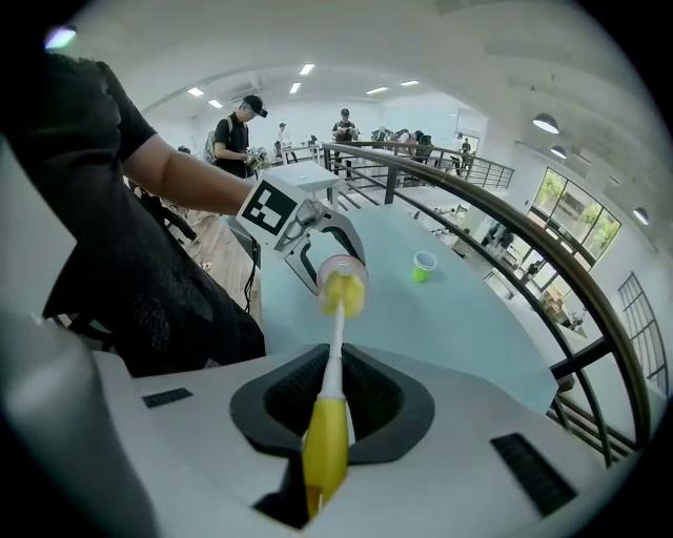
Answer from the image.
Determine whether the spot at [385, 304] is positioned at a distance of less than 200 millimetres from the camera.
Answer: Nope.
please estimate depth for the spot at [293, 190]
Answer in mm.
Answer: The spot at [293, 190] is at a depth of 183 millimetres.
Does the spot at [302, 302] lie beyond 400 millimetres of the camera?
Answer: Yep.
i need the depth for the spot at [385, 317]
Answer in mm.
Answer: Seen from the camera, the spot at [385, 317] lies at a depth of 435 millimetres.
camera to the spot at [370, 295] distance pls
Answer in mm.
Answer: The distance between the camera and the spot at [370, 295] comes out to 488 millimetres.
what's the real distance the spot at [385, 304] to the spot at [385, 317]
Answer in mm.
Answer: The Euclidean distance from the spot at [385, 304] to the spot at [385, 317] measures 46 millimetres.
